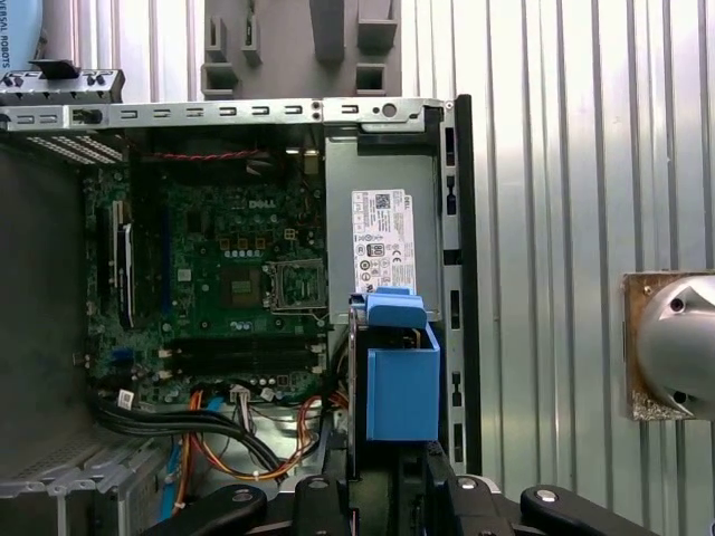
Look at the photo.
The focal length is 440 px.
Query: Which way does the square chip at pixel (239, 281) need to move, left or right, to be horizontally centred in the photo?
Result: Right
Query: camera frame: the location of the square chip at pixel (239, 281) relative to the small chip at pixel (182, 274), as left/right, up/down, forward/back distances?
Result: Right: 58 millimetres; down: 8 millimetres; back: 0 millimetres
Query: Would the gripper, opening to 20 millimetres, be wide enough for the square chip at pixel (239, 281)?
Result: No
